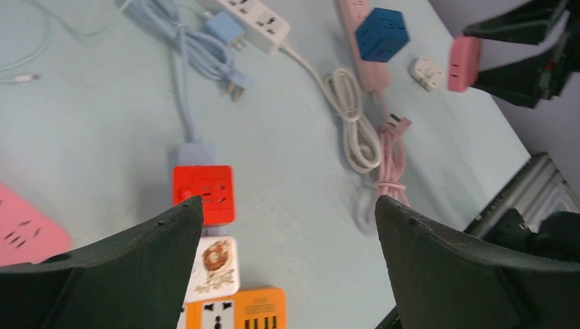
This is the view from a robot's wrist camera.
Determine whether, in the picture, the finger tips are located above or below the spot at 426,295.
above
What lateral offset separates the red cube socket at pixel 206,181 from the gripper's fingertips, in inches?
left 3.3
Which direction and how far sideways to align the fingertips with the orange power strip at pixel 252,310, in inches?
left 1.7
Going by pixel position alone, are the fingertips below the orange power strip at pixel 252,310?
no
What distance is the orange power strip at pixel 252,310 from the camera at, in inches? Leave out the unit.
13.0
